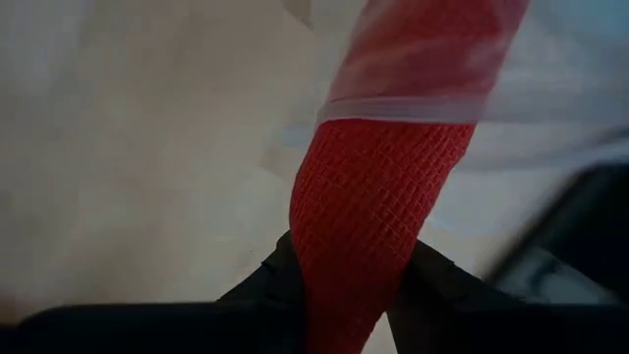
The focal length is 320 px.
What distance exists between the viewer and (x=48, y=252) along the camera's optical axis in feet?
0.710

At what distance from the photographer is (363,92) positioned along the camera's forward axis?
7.7cm

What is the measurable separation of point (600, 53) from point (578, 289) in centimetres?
28.7

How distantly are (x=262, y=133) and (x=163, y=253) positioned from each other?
12.1cm

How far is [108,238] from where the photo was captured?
8.92 inches

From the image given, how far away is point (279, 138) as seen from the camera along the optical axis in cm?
23.8

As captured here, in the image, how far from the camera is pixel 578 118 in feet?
1.124

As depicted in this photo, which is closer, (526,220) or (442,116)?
(442,116)

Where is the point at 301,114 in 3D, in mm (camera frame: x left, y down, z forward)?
(11, -47, 236)

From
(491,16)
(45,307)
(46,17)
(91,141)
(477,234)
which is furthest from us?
(477,234)

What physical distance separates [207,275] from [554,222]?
0.413m

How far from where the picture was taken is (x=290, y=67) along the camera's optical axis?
219mm

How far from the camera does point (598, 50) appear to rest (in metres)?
0.305

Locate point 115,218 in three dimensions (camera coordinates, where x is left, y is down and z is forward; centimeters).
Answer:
(14.1, 2.8, 22.2)

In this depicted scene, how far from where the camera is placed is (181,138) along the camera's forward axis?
214 millimetres

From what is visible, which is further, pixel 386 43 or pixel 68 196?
pixel 68 196

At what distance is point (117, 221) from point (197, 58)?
0.416ft

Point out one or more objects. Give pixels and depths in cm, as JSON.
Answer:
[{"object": "bandage", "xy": [378, 197], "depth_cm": 7.2}]
